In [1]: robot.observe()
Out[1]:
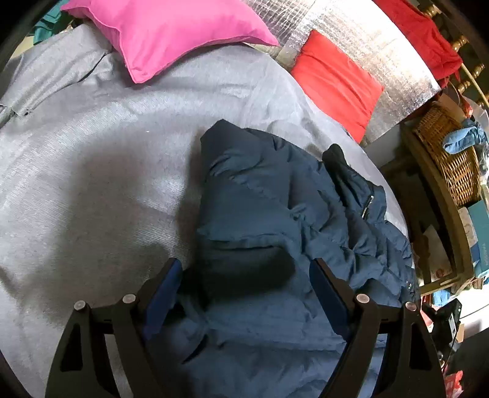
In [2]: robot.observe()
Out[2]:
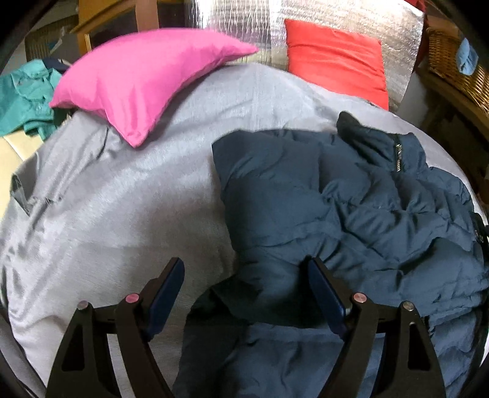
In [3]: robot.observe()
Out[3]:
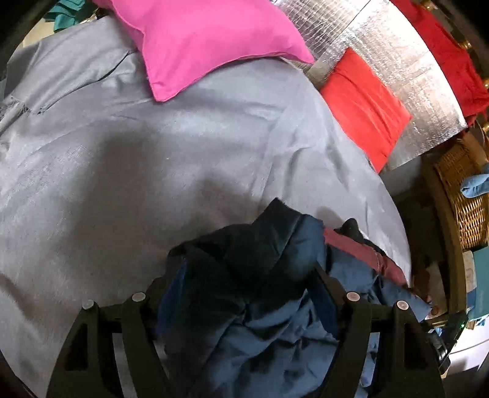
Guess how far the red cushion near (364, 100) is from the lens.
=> That's 49 cm.
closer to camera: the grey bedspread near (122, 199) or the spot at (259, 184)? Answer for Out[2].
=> The spot at (259, 184), it seems.
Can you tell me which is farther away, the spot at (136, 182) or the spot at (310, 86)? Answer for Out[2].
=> Farther: the spot at (310, 86)
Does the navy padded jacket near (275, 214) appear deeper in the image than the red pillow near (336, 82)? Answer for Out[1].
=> No.
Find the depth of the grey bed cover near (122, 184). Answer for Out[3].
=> 15 cm from the camera.
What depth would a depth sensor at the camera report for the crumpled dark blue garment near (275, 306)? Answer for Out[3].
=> Looks like 9 cm.
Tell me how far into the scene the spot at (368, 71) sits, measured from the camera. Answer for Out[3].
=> I'd estimate 45 cm.
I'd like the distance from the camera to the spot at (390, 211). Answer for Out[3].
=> Around 52 cm.
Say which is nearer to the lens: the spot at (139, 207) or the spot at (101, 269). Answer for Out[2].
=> The spot at (101, 269), by the look of it.
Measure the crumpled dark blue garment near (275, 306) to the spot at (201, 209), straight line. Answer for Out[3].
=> It's about 12 cm.
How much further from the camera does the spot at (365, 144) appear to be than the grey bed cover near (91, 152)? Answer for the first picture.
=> 69 cm farther.
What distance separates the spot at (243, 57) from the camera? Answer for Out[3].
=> I'd estimate 20 cm.
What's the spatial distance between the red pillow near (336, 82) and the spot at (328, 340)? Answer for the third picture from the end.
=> They're about 75 cm apart.
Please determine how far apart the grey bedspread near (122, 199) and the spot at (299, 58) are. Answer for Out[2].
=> Straight line: 65 cm.
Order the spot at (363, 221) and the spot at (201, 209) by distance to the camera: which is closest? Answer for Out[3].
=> The spot at (201, 209) is the nearer one.
